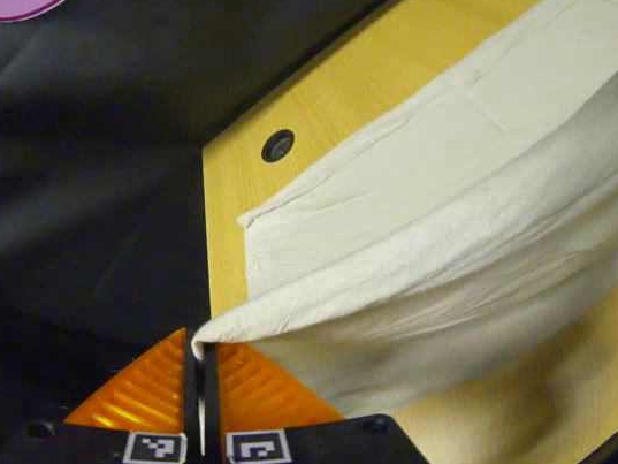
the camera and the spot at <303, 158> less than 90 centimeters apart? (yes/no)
yes
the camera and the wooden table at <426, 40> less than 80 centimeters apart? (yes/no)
yes
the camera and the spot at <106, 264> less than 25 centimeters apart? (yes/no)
no
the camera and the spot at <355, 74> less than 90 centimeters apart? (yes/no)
yes
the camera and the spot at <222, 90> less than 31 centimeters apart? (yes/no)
no
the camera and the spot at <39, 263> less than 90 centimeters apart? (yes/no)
yes
